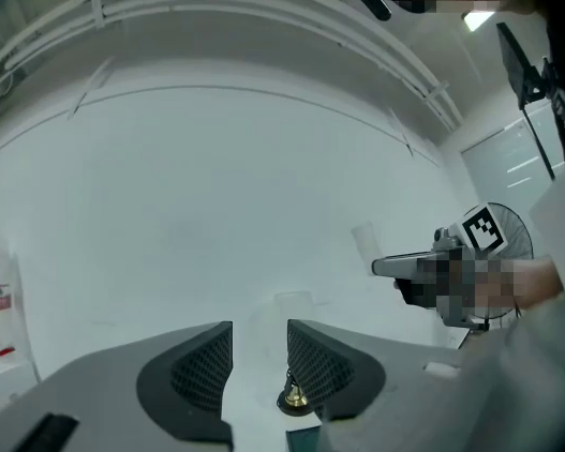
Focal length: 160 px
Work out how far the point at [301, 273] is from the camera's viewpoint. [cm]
About 59.1 centimetres.

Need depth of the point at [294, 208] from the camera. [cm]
66.1 centimetres.

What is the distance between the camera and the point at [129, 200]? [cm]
I'd estimate 44.3 centimetres.

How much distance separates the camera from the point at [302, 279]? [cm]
Close to 58.7 centimetres.

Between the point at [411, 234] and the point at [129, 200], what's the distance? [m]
Approximately 1.471 metres.

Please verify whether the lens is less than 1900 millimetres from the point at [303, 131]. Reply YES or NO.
YES

